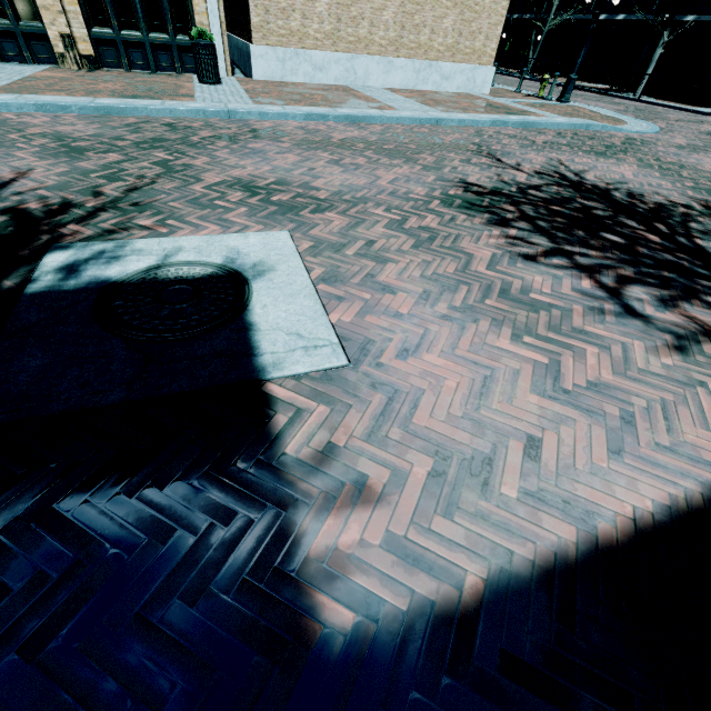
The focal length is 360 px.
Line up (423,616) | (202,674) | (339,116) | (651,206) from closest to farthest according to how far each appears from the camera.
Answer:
(202,674), (423,616), (651,206), (339,116)

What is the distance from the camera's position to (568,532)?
160cm

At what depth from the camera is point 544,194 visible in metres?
5.34

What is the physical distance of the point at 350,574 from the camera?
1.40 m

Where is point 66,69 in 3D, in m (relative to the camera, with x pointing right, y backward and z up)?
(-8.19, -10.05, 8.09)

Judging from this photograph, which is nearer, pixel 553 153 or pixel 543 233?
pixel 543 233

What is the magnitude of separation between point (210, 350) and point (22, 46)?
46.5 ft

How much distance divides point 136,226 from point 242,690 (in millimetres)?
3773

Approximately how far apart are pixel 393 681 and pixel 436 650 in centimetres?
18

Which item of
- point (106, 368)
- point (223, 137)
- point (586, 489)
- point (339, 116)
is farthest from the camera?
point (339, 116)

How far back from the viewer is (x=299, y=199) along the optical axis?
4.37 metres

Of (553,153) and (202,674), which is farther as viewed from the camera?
(553,153)

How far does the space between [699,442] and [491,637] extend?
174cm

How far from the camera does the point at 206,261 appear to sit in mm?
3078

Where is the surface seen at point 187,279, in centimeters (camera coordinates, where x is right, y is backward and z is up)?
(-135, -285, 61)

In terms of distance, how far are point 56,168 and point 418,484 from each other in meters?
5.77

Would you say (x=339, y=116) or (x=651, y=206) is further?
(x=339, y=116)

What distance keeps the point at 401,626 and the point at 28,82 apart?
40.9ft

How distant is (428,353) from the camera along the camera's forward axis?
7.96 ft

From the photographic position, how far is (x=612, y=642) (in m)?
1.31

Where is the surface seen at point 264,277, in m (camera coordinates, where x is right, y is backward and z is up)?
(-0.76, -2.97, 0.65)

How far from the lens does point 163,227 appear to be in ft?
11.5

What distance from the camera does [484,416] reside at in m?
2.06
